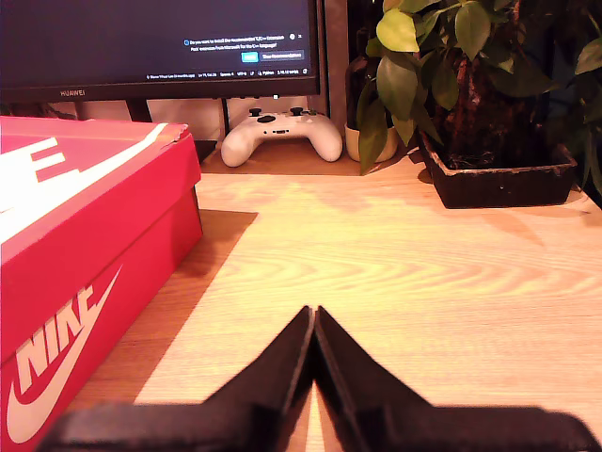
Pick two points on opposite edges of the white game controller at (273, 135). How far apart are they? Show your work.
True span: about 14.6 cm
Edges: (225, 138), (338, 132)
Span in the image = sqrt((338 - 225)^2 + (138 - 132)^2) = 113 px
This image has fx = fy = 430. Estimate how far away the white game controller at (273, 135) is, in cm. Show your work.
Depth = focal length * true span / span in the image = 430 * 14.6 / 113 = 55.6 cm
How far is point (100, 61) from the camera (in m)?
0.451
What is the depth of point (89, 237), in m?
0.261
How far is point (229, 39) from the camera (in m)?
0.412
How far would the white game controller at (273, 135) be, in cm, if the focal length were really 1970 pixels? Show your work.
Depth = focal length * true span / span in the image = 1970 * 14.6 / 113 = 254.5 cm
